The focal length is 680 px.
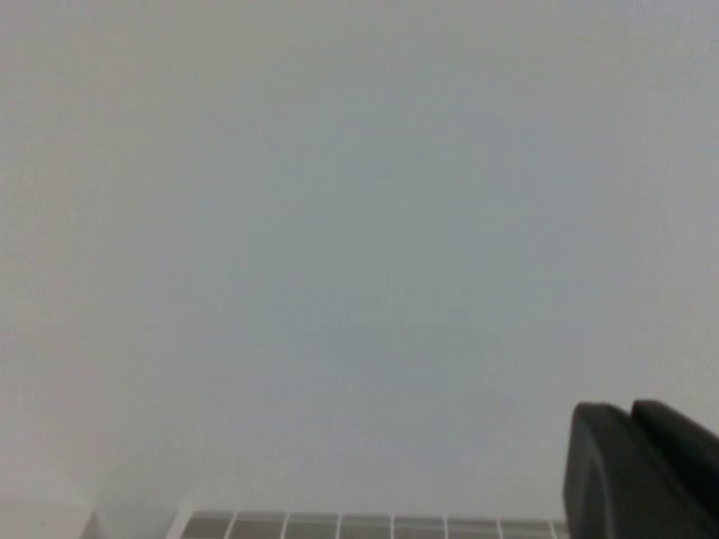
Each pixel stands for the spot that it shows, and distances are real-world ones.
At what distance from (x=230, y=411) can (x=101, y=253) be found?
0.509ft

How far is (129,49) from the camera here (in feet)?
1.48

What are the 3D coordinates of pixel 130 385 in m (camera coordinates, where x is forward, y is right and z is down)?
(0.530, -0.174, 0.084)

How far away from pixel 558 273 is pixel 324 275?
0.17 m

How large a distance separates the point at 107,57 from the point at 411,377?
0.31 m

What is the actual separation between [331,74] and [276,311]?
6.88 inches

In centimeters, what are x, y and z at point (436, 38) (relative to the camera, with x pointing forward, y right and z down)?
(44.1, 5.2, -15.5)

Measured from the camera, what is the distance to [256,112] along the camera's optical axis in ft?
1.51

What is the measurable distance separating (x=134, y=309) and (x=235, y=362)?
0.278 feet

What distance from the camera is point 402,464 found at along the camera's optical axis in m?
0.54

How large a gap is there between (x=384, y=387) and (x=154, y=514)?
224 mm

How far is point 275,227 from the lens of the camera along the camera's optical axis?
19.09 inches

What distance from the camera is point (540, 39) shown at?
1.440 ft

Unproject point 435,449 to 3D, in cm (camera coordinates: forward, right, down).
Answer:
(53.8, 6.3, 13.6)

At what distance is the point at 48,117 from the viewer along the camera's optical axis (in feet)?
1.53

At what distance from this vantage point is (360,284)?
496mm

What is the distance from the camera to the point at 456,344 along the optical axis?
50.9cm

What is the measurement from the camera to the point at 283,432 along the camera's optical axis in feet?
1.76
